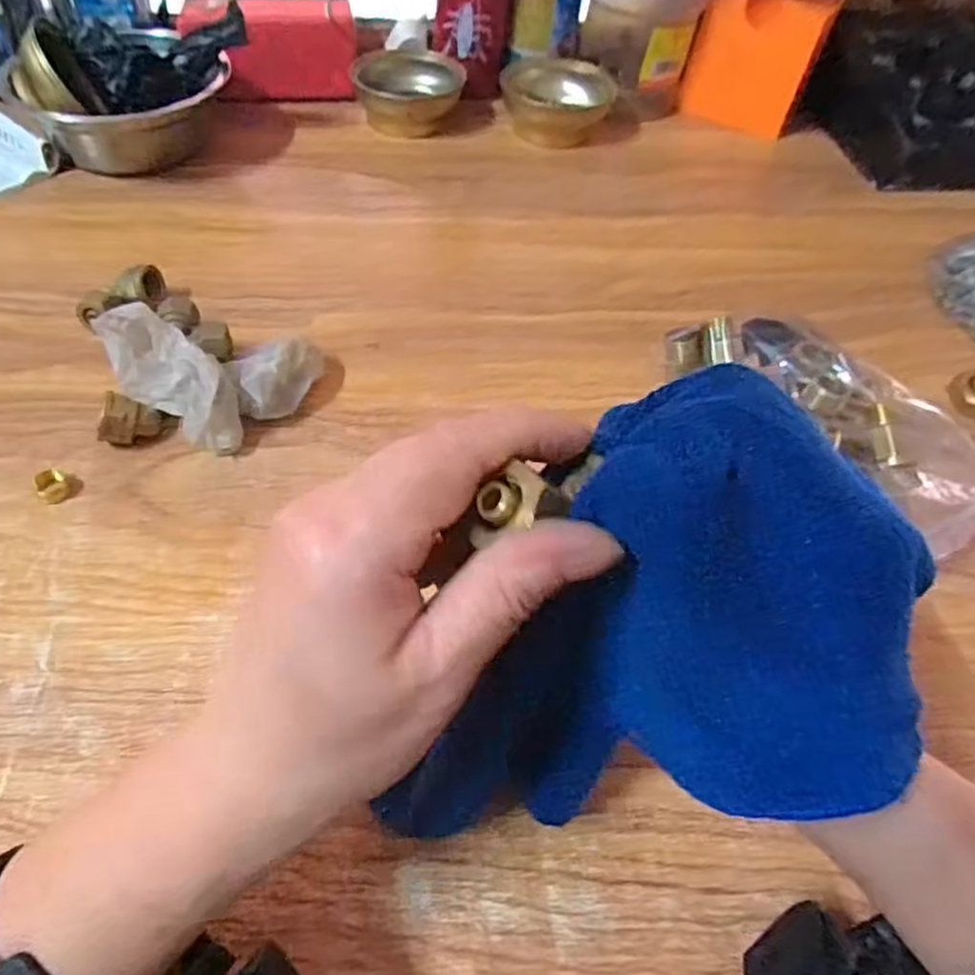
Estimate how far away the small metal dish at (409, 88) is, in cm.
63.9
